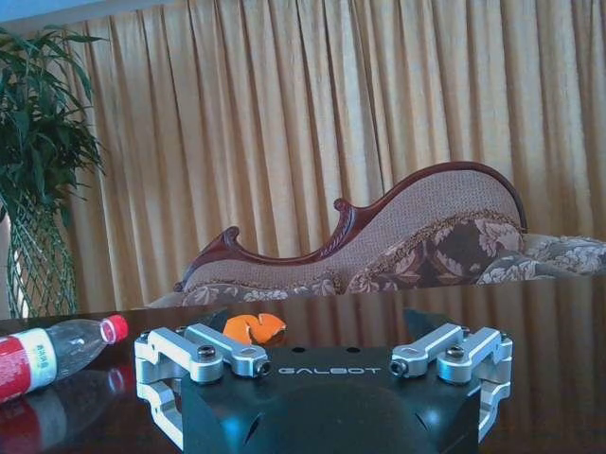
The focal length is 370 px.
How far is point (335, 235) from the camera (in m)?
1.804
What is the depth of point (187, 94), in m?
2.398
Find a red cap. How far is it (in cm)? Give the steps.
Position in the image: (115, 326)
Edge pixels: (110, 316), (118, 341)
Apparent size = √((118 - 110)² + (341 - 316)²) = 26 px
Real size ≈ 3.2 cm
Distance = focal length · real size / apparent size = 370 · 3.2 / 26 = 45.5 cm
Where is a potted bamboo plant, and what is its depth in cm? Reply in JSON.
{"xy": [47, 141], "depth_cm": 177.9}
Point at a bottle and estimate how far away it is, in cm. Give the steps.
Position in the image: (39, 357)
Edge pixels: (51, 327), (68, 376)
Apparent size = √((68 - 51)² + (376 - 327)²) = 52 px
Real size ≈ 5.6 cm
Distance = focal length · real size / apparent size = 370 · 5.6 / 52 = 39.8 cm
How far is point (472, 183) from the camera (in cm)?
165.1
